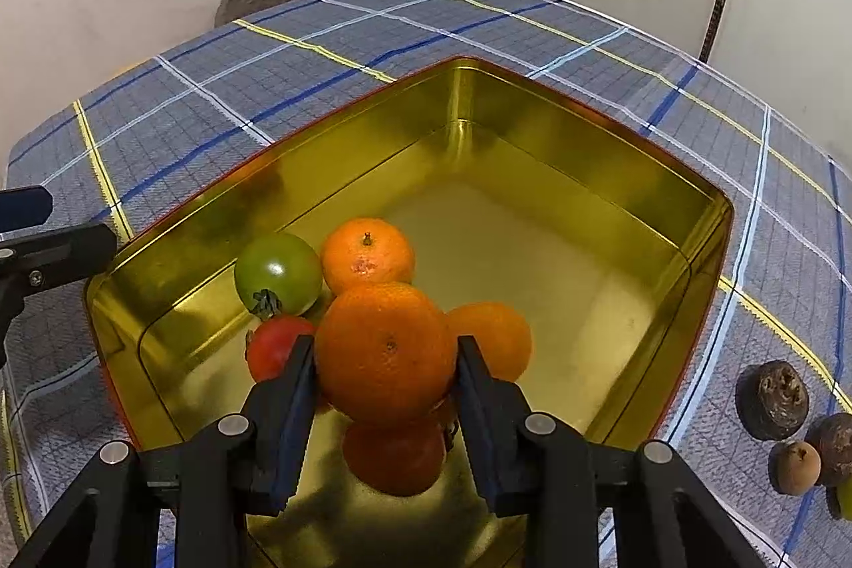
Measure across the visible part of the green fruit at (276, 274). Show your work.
Physical size ≈ 3.6 cm
Endpoints: (234, 281), (321, 268)
Apparent size = √((321 - 234)² + (281 - 268)²) = 88 px
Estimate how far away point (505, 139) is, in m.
0.236
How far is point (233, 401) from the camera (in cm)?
14.9
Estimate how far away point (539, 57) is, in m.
0.325
